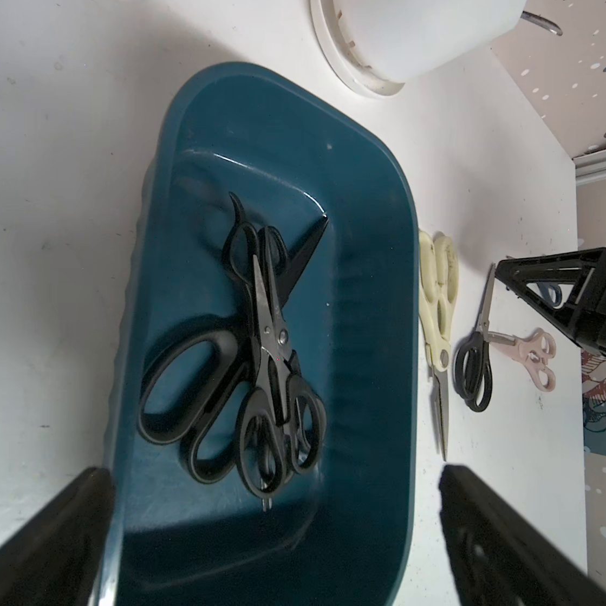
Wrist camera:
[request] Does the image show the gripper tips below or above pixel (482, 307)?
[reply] Below.
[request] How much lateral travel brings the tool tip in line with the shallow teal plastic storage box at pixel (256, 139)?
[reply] Left: 0.5 inches.
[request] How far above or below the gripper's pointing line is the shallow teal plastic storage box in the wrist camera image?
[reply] Up: 2.3 inches.
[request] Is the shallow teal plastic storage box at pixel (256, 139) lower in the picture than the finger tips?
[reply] No.
